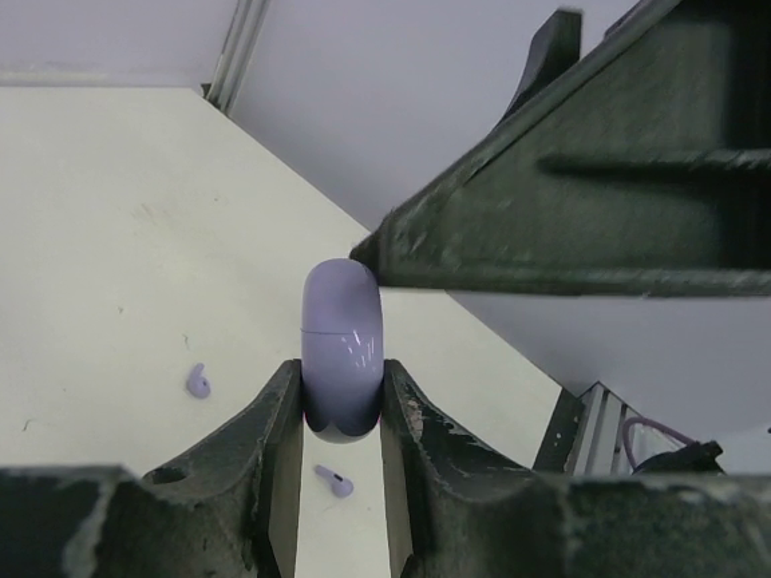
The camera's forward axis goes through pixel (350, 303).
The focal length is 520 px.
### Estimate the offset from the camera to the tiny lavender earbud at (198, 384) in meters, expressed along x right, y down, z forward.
[-0.116, 0.061, 0.397]

